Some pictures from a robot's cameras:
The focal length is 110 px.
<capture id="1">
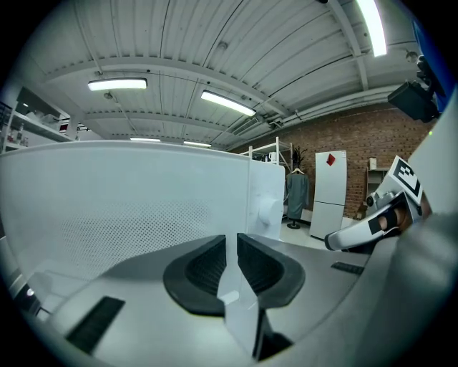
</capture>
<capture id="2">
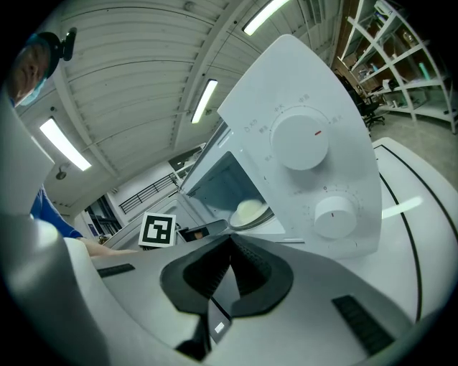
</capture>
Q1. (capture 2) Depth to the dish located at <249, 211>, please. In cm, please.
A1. The camera is 30.1 centimeters from the dish located at <249, 211>.

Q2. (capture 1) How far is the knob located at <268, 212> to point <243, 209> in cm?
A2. It comes to 4.0 centimeters.

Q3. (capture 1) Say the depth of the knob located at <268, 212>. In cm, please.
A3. Approximately 13.7 centimeters.

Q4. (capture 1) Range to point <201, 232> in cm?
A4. About 10.5 centimeters from the camera.

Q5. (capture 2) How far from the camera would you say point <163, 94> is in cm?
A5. I'd say 150.4 centimeters.

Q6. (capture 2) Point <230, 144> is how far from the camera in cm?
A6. Depth: 15.4 centimeters.

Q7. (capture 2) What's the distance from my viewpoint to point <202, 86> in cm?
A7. Approximately 187.4 centimeters.

